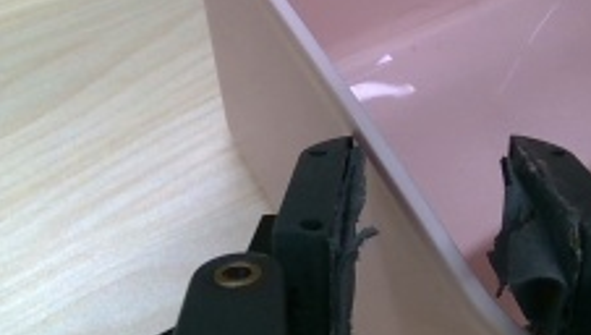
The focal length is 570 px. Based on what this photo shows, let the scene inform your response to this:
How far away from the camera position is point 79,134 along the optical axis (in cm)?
24.2

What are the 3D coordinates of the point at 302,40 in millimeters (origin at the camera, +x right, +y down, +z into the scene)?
(1, -21, 95)

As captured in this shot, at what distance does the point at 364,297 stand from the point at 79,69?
17.4 cm

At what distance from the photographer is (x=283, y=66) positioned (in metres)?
0.118

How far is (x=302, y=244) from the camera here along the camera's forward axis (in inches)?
2.89

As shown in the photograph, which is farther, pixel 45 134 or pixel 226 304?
pixel 45 134

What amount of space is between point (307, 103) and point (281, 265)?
4.6 centimetres

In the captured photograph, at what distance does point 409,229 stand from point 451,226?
0.145 metres

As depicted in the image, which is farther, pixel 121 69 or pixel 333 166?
pixel 121 69

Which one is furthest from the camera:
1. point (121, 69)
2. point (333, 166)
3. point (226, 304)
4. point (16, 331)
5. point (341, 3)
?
point (121, 69)

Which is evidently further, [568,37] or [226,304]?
[568,37]

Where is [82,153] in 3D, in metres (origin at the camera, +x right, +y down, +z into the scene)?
(-0.083, -0.006, 0.239)

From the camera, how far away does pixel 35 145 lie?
9.46 inches

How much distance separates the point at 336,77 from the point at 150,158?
158mm

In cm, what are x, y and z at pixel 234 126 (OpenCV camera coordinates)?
(-2.2, -1.6, 22.2)

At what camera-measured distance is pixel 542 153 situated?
0.294 ft

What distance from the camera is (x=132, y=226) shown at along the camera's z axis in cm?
22.4

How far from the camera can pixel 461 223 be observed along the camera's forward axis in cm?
22.1

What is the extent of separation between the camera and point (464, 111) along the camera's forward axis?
0.809 feet

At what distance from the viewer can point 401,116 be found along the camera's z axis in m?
0.244

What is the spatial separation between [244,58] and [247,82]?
1.1 cm

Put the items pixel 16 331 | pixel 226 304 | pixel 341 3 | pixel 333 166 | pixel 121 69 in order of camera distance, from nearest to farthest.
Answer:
pixel 226 304
pixel 333 166
pixel 16 331
pixel 341 3
pixel 121 69
